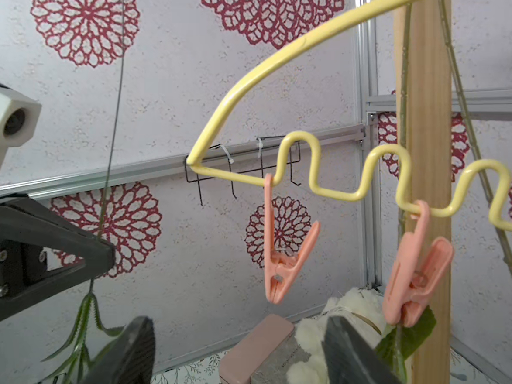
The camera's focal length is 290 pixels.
My fingers vs the pink clothespin at (x=412, y=284): how far apart, left to right?
[A] 10.2 cm to the left [B] 10.2 cm to the right
Answer: B
how far in front of the tool tip is the pink clothespin at (x=412, y=284), along the approach
[A] 13.0 cm [B] 6.5 cm
Answer: B
